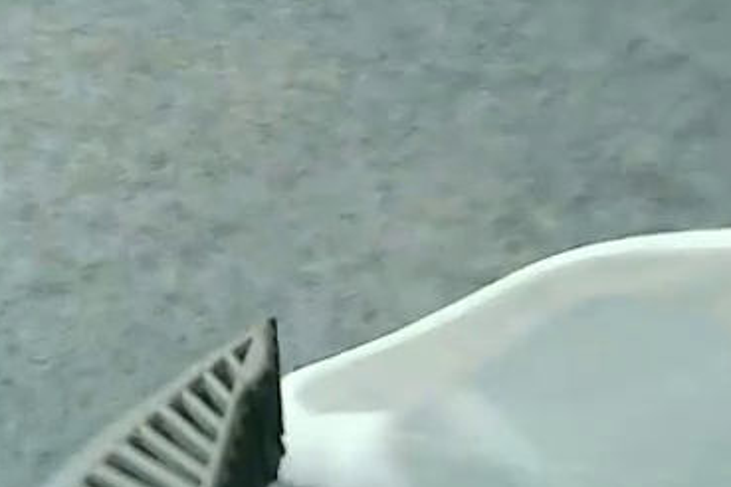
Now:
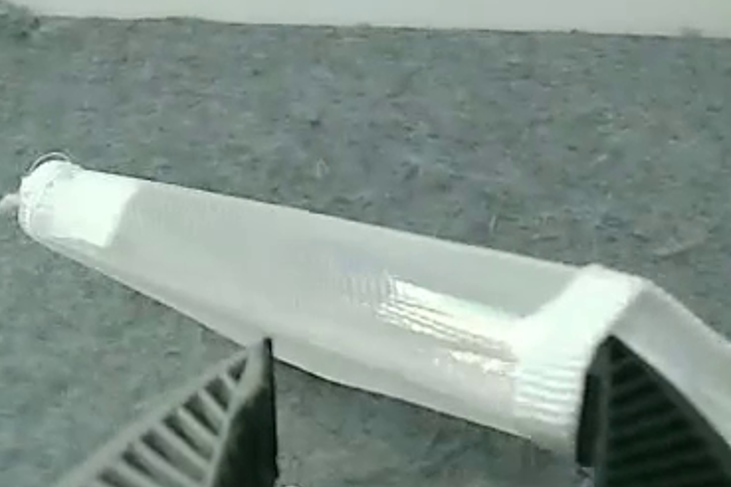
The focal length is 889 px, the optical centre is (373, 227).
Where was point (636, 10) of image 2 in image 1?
out of view
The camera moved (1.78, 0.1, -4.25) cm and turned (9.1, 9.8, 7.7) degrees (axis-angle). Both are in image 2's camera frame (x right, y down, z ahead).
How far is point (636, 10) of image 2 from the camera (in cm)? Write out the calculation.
In image 1: out of view, so can't triangulate
Depth ≈ 50.1 cm
